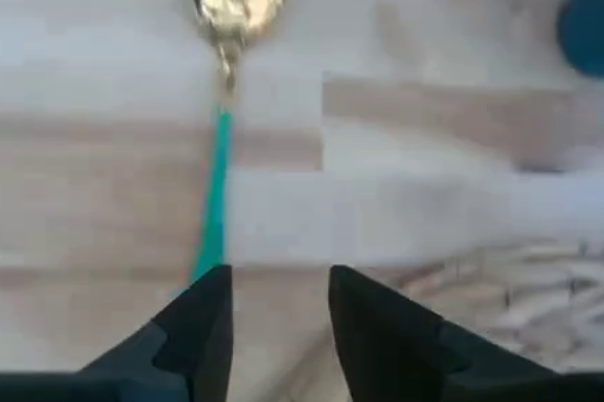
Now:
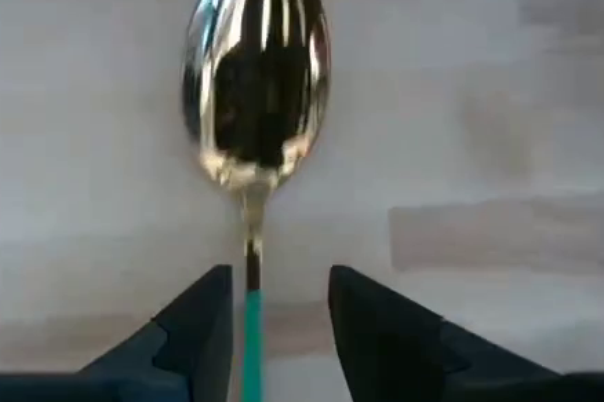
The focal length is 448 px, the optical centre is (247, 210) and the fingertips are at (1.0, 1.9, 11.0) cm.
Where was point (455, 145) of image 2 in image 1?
[370, 38]
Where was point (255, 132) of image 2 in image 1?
out of view
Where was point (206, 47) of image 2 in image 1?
out of view
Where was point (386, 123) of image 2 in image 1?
[326, 16]
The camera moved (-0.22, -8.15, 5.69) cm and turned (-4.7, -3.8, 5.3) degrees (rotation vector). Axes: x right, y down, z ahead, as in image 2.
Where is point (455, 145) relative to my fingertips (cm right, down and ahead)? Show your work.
Same point in image 1: (370, 38)
Lens distortion: small
Corrected for the turn = (370, 38) rotated by (4.7, 3.8, -5.3) degrees = (389, -22)
Parallax in y = -22 - 145 = -167 px
Pixels from centre = -22 - 210 = -232 px
Depth = (focal length * move down - pixels from centre * move ahead) / parallax = (448 * (-8.15) - (-232) * 5.69) / (-167) = (-3651.2 - (-1320.08)) / (-167) = -2331.12 / (-167) = 14.0 cm
Right of the camera = (x - centre x) * depth / focal length = (455 - 247) * 14.0 / 448 = 6.5 cm
Down from the camera = (y - centre y) * depth / focal length = (145 - 210) * 14.0 / 448 = -2.0 cm
Offset = (right, down, depth) - fingertips = (6.5, -2.0, 14.0) - (1.0, 1.9, 11.0) = (5.5, -3.9, 3.0) cm
Between the fingers? no
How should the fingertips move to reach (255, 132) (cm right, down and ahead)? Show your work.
Same point in image 1: out of view, so can't triangulate
Depth by eye: about 11.9 cm
Right of the camera = (x - centre x) * depth / focal length = (255 - 247) * 11.9 / 448 = 0.2 cm
Down from the camera = (y - centre y) * depth / focal length = (132 - 210) * 11.9 / 448 = -2.1 cm
Offset = (right, down, depth) - fingertips = (0.2, -2.1, 11.9) - (1.0, 1.9, 11.0) = (-0.8, -4.0, 0.9) cm
Between the fingers? no
